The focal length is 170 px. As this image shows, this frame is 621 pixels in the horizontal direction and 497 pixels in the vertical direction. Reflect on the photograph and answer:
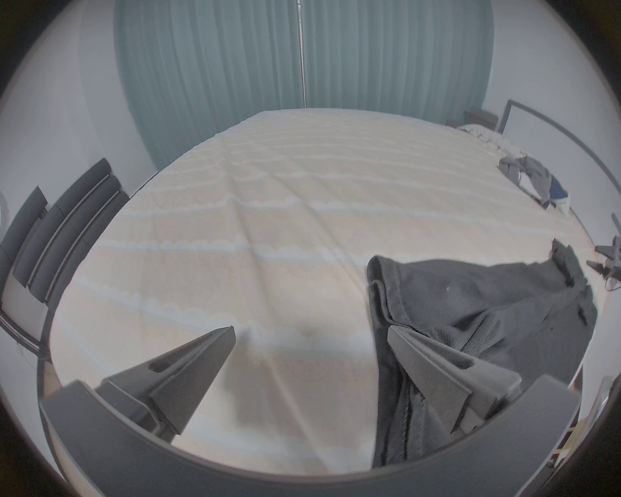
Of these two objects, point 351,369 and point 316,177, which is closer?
point 351,369

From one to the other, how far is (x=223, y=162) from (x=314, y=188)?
24.0 centimetres

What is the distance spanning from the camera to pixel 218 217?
19.5cm

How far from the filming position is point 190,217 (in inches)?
7.97

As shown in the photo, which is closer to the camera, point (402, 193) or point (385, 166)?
point (402, 193)

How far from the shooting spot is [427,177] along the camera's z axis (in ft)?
0.84

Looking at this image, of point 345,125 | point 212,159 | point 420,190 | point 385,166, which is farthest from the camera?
point 345,125

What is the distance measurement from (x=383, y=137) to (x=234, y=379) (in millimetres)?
571

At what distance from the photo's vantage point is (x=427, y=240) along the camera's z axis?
0.16m

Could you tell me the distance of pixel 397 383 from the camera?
0.08 m

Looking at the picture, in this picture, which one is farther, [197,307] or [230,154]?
[230,154]

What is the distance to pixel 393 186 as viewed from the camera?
0.23 meters

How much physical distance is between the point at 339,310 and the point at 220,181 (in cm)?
27.8

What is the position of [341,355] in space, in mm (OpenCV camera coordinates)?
(22, 73, 102)

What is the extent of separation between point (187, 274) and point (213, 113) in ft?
5.69

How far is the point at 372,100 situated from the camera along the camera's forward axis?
100.0cm

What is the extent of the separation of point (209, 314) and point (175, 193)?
269 millimetres

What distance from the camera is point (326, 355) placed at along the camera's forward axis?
10.2 cm

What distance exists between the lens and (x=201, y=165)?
13.00 inches

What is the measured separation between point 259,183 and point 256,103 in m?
1.41

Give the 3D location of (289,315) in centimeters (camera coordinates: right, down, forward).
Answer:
(-1.5, 5.1, 12.1)

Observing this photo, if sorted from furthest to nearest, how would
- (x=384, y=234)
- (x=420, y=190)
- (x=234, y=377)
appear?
1. (x=420, y=190)
2. (x=384, y=234)
3. (x=234, y=377)

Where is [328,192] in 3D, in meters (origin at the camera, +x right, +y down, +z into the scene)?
(0.025, -0.075, 0.218)
